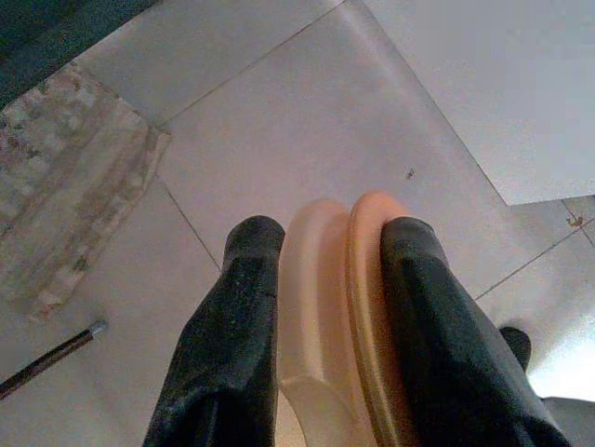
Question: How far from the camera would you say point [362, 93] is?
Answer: The camera is 67.5 centimeters from point [362, 93].

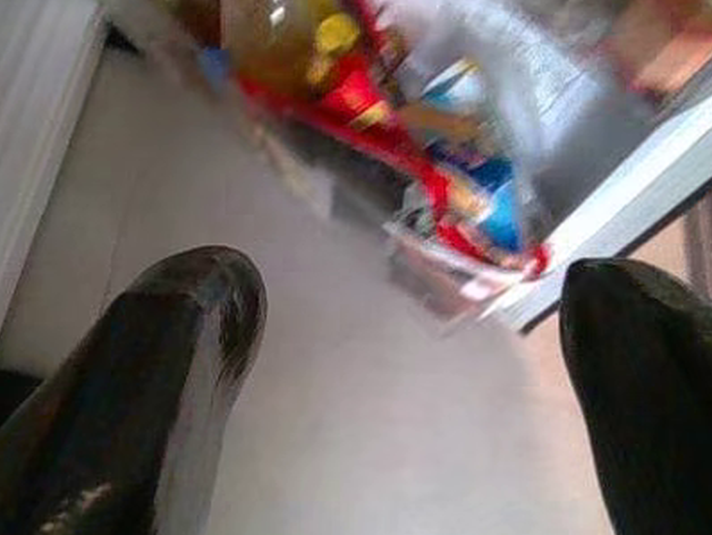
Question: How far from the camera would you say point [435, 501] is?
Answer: The camera is 76.3 centimeters from point [435, 501].

